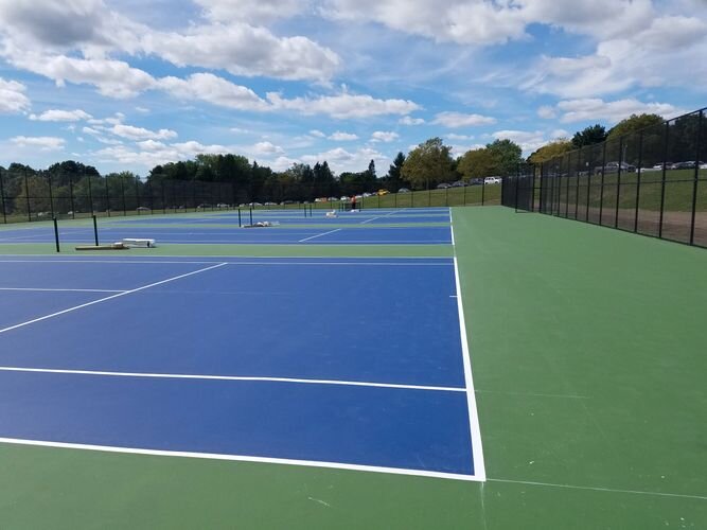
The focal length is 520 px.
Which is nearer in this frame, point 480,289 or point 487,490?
point 487,490

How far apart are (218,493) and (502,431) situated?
188cm

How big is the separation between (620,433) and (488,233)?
53.5ft

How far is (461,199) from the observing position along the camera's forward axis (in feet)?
204

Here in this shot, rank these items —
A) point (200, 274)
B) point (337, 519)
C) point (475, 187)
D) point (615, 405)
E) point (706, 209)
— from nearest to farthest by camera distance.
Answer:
point (337, 519)
point (615, 405)
point (200, 274)
point (706, 209)
point (475, 187)

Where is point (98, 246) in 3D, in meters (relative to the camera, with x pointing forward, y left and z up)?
(16.14, 7.99, 0.58)

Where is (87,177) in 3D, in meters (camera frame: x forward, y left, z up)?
(41.50, 21.40, 7.03)

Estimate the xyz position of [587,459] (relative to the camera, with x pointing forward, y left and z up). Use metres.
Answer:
(3.13, -1.42, -1.18)

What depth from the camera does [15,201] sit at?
3588 centimetres

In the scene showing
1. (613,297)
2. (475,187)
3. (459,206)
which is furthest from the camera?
(475,187)

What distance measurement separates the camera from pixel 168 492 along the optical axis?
285 centimetres

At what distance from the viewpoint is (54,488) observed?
2938 millimetres

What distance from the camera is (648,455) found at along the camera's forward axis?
3.16m

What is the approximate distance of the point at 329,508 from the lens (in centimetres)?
267

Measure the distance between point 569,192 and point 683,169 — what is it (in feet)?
40.7

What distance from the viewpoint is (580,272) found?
33.0 ft

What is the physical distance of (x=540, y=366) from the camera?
480 cm

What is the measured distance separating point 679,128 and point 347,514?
16155mm

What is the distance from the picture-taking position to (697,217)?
81.3 ft

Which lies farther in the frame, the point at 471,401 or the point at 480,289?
the point at 480,289

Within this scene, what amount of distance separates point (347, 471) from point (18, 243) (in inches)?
826

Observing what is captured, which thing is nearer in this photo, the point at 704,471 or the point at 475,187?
the point at 704,471

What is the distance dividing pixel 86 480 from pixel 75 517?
1.20 ft
